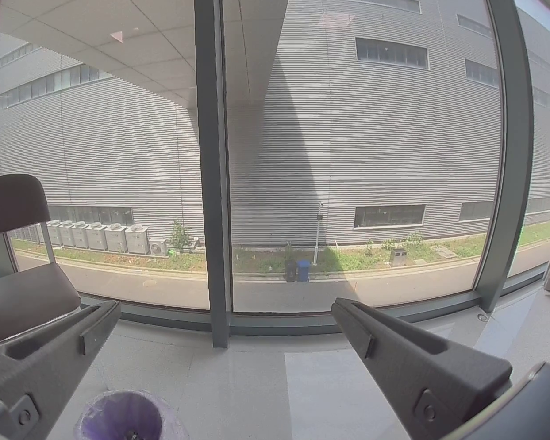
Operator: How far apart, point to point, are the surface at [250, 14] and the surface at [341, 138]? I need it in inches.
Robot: 22.3
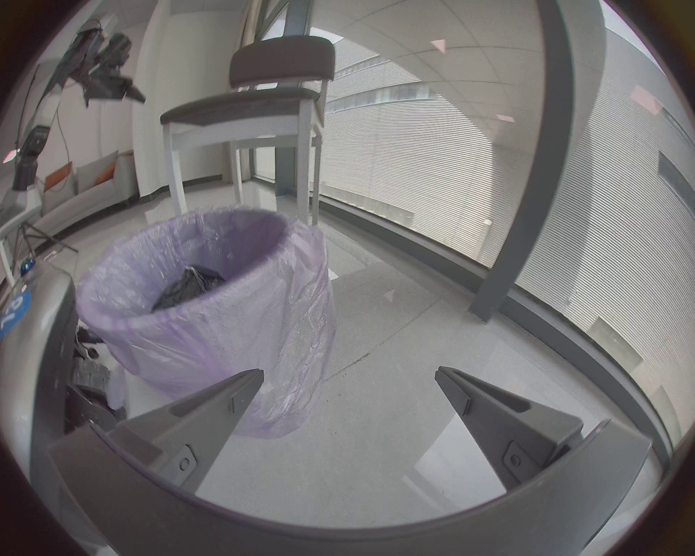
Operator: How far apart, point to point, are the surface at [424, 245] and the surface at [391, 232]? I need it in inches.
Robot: 5.6
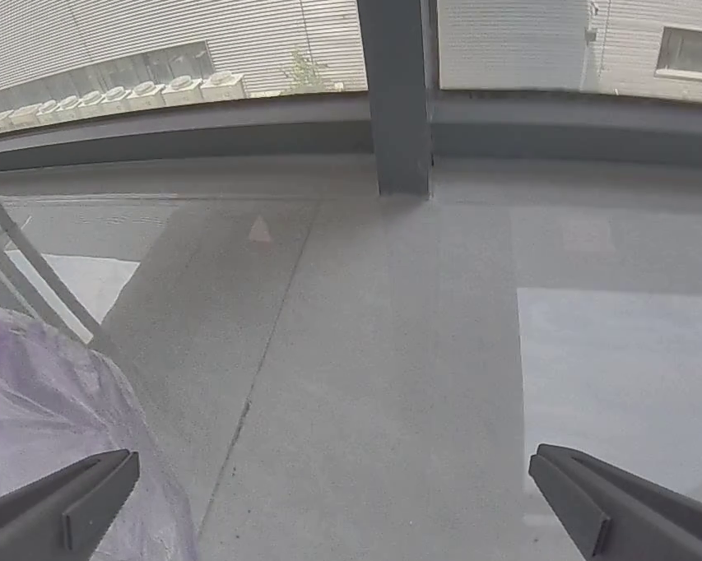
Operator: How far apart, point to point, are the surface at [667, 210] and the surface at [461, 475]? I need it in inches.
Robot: 15.6
